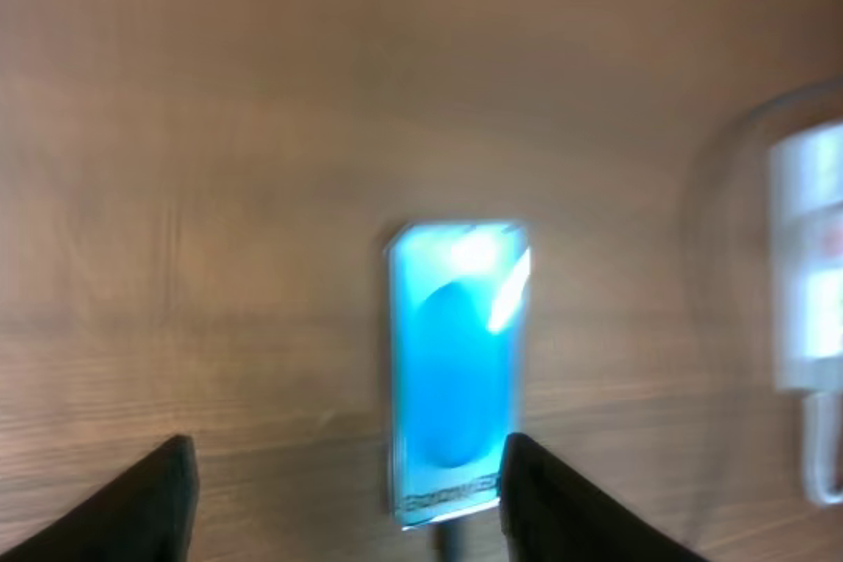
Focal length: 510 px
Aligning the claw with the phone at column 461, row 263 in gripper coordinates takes 55 mm right and 30 mm down.
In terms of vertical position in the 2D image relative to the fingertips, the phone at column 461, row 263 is further up.
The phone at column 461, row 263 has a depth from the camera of 252 mm.
